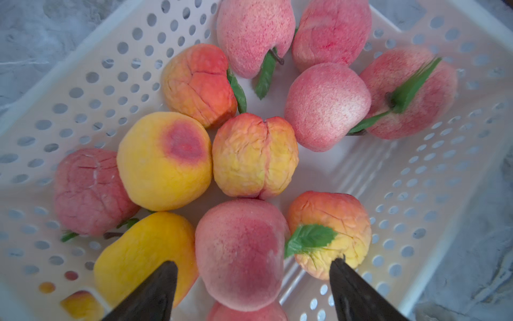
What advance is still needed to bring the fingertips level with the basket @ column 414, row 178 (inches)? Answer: 2.8 in.
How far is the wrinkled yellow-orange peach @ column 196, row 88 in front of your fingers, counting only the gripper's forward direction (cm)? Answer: 8.6 cm.
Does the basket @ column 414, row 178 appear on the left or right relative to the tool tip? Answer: Right.
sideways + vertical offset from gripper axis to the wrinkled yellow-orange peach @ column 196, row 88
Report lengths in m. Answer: 0.043 m to the left, 0.076 m up.
